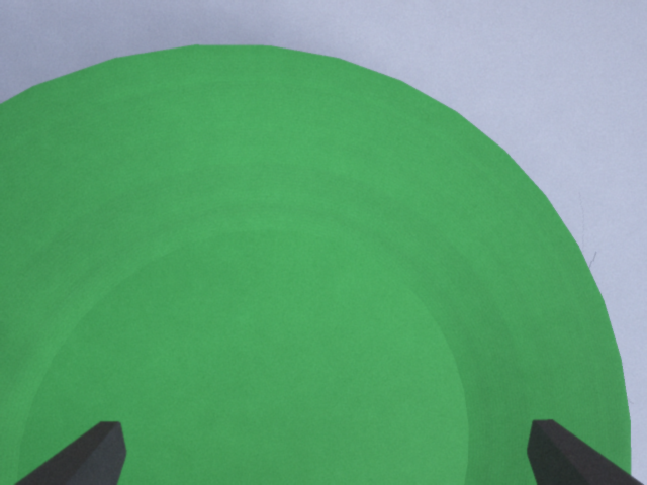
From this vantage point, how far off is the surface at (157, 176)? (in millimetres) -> 141 mm
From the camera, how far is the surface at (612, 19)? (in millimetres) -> 209 mm
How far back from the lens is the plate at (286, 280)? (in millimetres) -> 157 mm
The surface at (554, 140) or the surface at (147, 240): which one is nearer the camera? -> the surface at (147, 240)
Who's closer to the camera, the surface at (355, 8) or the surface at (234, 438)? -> the surface at (234, 438)
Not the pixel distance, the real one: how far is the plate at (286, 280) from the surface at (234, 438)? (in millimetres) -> 50 mm
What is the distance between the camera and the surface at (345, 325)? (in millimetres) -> 161 mm
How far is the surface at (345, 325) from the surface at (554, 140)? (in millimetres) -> 113 mm
